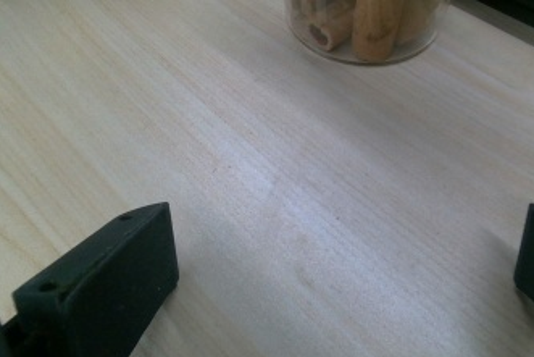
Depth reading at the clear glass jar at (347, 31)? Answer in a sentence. Relative to the camera, the clear glass jar at (347, 31) sits at a depth of 0.122 m.
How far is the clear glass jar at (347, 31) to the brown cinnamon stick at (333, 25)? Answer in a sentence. The distance separating the clear glass jar at (347, 31) and the brown cinnamon stick at (333, 25) is roughly 0.006 m.
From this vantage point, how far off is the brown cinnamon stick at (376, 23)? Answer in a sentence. Along the camera's viewing axis, the brown cinnamon stick at (376, 23) is 0.117 m out.
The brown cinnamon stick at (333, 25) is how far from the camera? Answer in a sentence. Measured from the camera, the brown cinnamon stick at (333, 25) is 0.123 m away.
